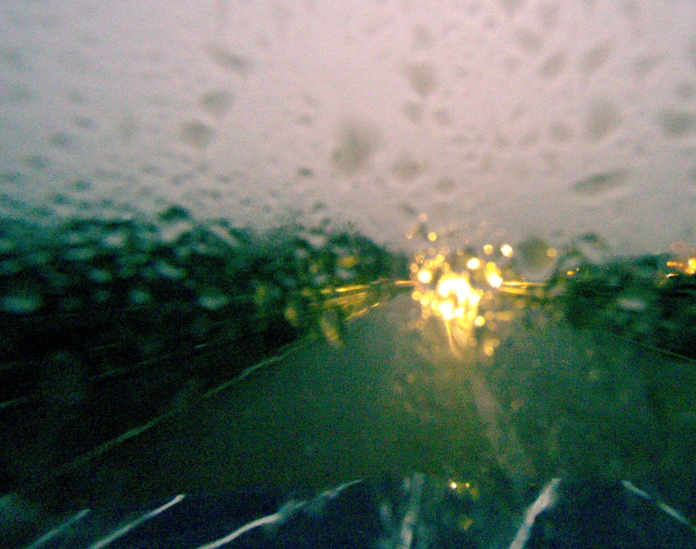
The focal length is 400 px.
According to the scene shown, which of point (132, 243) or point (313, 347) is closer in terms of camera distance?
point (313, 347)

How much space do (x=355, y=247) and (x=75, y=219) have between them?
226 ft

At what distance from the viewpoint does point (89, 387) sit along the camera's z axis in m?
5.10

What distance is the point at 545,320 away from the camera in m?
13.1

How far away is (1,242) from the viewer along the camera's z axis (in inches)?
3064

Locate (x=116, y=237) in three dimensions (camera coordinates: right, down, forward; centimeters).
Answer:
(-4281, -715, 8710)

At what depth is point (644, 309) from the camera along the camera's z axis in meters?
8.79

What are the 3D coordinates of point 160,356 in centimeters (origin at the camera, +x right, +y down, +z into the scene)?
(-258, 118, 639)

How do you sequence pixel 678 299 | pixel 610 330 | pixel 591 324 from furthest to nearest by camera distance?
pixel 591 324 → pixel 610 330 → pixel 678 299

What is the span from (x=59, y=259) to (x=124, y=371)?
296 ft

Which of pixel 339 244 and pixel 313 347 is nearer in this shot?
pixel 313 347

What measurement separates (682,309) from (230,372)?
1027 centimetres

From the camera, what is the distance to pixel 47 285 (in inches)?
3331

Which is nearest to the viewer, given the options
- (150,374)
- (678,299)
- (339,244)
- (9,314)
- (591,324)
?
(150,374)

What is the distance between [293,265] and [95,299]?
241 feet

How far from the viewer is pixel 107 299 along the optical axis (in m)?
85.8

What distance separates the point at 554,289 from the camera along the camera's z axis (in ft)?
58.4

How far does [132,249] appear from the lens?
291ft

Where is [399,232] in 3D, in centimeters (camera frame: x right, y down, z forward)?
(42, -32, 307)

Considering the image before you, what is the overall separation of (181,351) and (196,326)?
9.48 feet

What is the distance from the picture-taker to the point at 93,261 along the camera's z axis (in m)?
84.4

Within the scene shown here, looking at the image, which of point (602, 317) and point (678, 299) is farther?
point (602, 317)

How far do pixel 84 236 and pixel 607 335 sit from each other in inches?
3628
